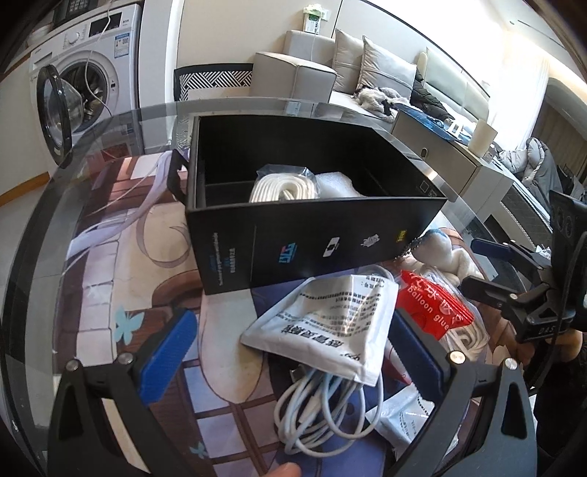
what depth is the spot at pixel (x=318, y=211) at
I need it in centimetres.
Its depth is about 11.0 centimetres.
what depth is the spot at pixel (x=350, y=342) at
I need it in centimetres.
Its depth is about 8.3 centimetres.
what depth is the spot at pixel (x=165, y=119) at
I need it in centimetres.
Its depth is about 32.5 centimetres.
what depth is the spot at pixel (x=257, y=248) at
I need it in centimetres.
Its depth is about 11.9 centimetres.
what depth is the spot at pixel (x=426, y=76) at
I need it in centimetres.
Its depth is about 130.0 centimetres.
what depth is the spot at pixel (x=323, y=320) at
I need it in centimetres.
Its depth is about 10.1 centimetres.
